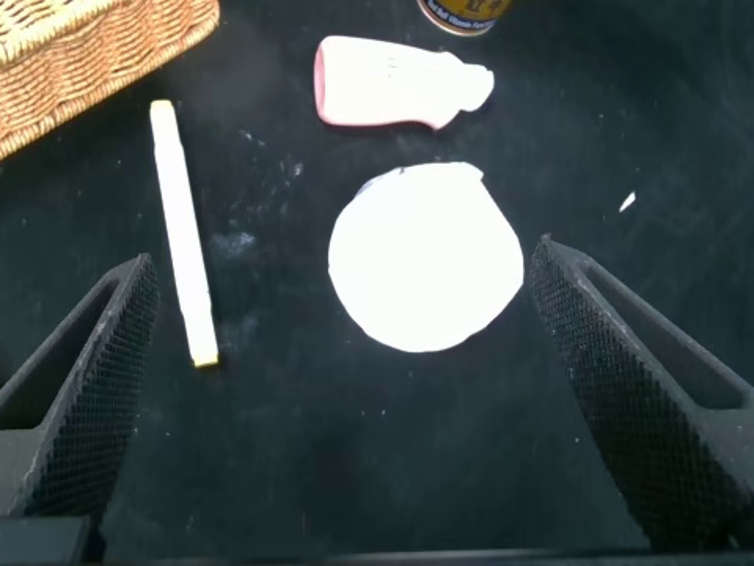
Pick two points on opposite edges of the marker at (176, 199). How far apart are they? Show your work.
Physical span ≈ 15.3 cm
Opposite edges: (158, 99), (207, 366)
Span in the image = sqrt((207 - 158)^2 + (366 - 99)^2) = 271 px
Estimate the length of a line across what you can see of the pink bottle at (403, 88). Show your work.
Physical span ≈ 4.9 cm
Opposite edges: (402, 122), (405, 46)
Span in the image = sqrt((405 - 402)^2 + (122 - 46)^2) = 76 px
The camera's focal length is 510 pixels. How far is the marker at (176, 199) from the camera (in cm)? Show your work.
Depth = focal length * physical span / span in the image = 510 * 15.3 / 271 = 28.8 cm
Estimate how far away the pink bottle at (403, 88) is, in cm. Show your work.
Depth = focal length * physical span / span in the image = 510 * 4.9 / 76 = 32.9 cm
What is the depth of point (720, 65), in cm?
41.1
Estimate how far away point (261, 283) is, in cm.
28.4
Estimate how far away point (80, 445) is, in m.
0.080
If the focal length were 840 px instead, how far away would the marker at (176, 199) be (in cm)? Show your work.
Depth = focal length * physical span / span in the image = 840 * 15.3 / 271 = 47.4 cm
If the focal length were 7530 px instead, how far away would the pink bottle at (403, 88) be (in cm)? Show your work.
Depth = focal length * physical span / span in the image = 7530 * 4.9 / 76 = 485.5 cm
